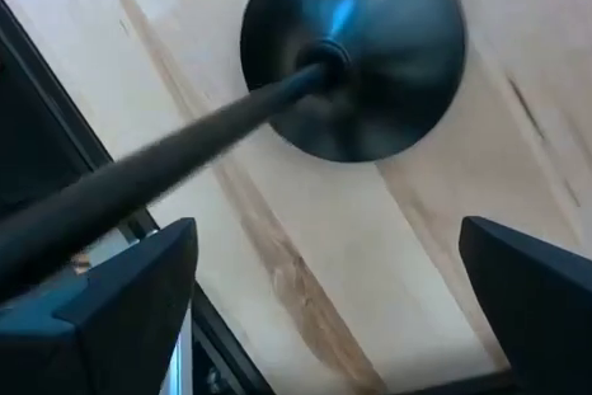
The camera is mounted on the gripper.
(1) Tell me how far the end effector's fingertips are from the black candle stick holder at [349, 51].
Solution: About 0.053 meters straight-line.
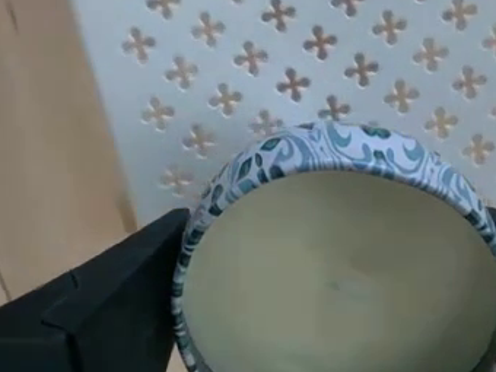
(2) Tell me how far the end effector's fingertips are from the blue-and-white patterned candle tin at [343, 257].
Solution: About 0.029 meters straight-line.
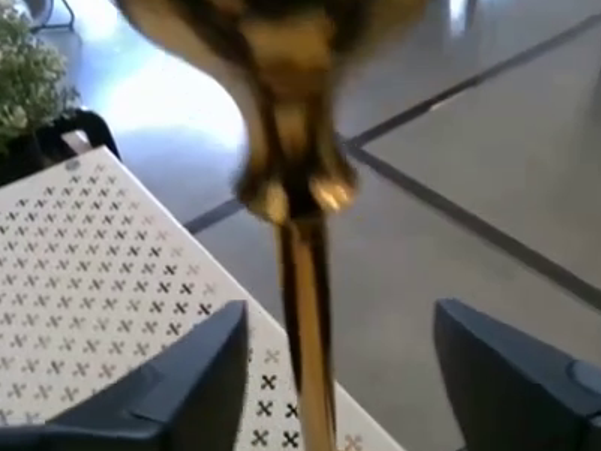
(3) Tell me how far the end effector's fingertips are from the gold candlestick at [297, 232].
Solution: About 0.051 meters straight-line.
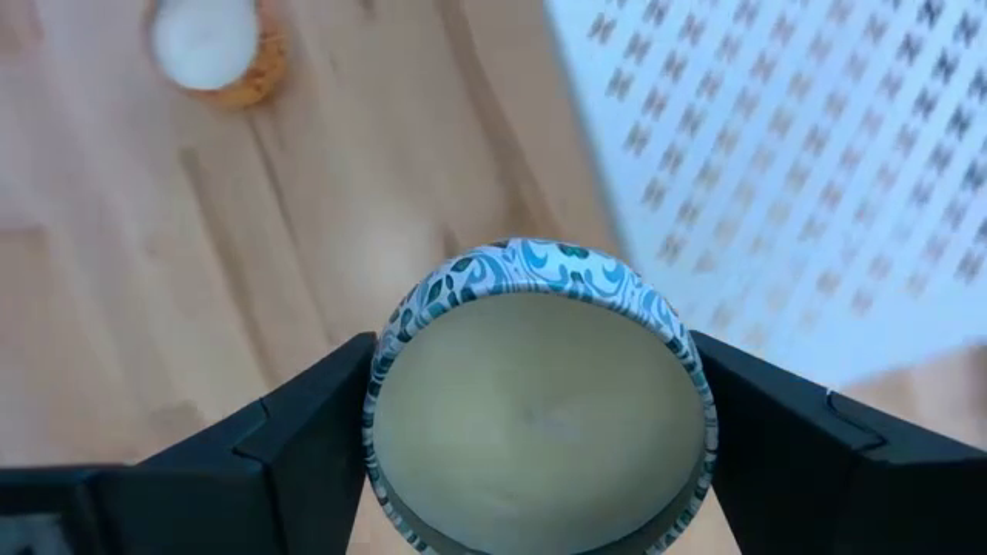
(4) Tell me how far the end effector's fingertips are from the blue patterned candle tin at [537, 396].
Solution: About 0.031 meters straight-line.
